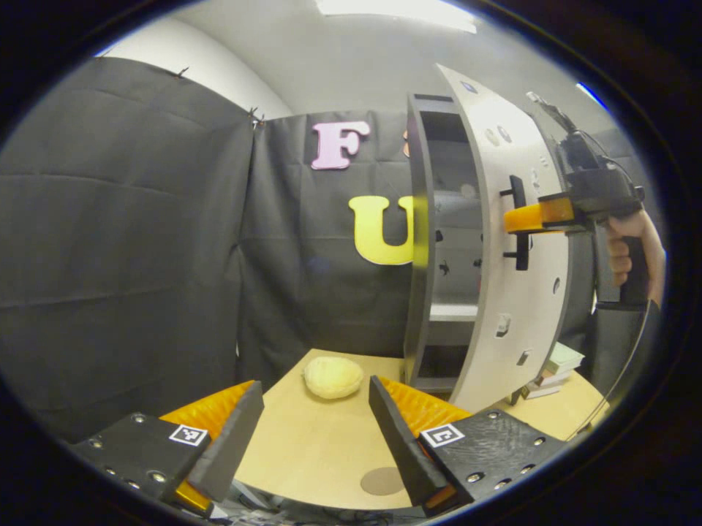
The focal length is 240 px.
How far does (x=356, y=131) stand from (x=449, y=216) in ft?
2.46

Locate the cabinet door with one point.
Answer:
(497, 240)

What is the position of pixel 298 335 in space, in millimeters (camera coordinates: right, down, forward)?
(-228, 373, 984)

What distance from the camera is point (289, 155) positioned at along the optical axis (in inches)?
42.08

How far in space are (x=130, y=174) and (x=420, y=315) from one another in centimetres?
99.3

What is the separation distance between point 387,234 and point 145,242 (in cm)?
89.4

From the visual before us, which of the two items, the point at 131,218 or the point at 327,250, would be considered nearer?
the point at 131,218

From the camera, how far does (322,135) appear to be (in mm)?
1086

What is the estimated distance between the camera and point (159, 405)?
46.1cm

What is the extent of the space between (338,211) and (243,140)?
734 mm

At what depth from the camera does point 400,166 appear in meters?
1.00

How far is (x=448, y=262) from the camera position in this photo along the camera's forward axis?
0.74 m

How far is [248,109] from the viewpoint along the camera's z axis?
111.8 cm

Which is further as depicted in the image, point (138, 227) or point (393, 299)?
point (393, 299)

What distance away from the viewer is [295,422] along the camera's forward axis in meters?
0.45

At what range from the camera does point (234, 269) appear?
94.7 cm

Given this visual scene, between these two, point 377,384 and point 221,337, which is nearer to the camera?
point 377,384

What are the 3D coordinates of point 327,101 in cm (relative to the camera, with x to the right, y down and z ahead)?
(-21.2, -263.8, 258.3)
